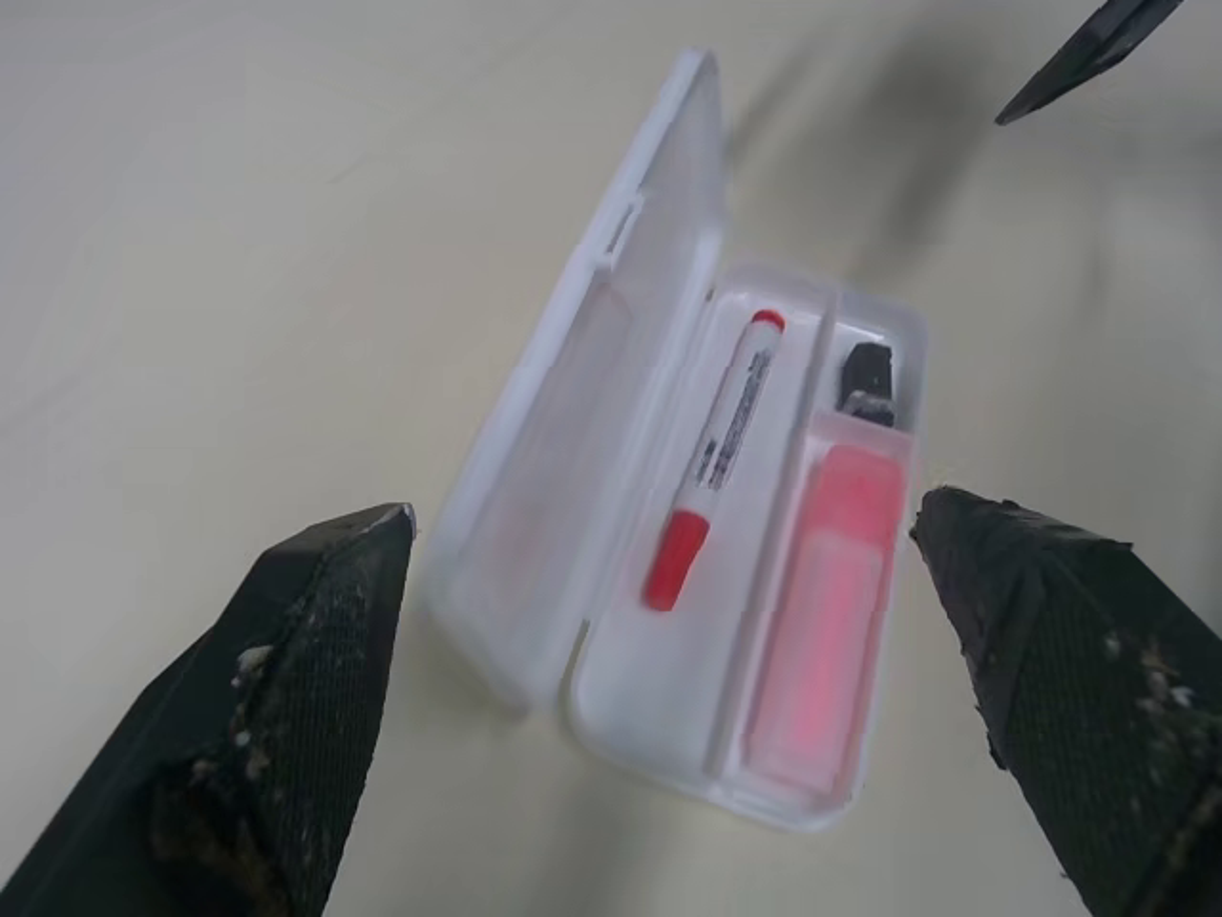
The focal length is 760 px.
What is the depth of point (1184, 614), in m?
0.067
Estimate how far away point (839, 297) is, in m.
0.297
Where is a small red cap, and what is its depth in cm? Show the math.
Position in the image: (684, 533)
Endpoints: (655, 609), (692, 515)
Apparent span = √((692 - 655)² + (609 - 515)²) = 101 px
Physical span ≈ 3.2 cm
Distance from the camera = focal length × physical span / apparent span = 760 × 3.2 / 101 = 24.1 cm
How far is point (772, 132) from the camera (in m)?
0.353
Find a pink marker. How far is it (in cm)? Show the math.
Position in the image: (850, 511)
Endpoints: (788, 782), (865, 449)
Apparent span = √((865 - 788)² + (782 - 449)²) = 342 px
Physical span ≈ 11.1 cm
Distance from the camera = focal length × physical span / apparent span = 760 × 11.1 / 342 = 24.7 cm
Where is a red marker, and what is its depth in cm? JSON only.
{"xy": [718, 447], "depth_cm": 26.0}
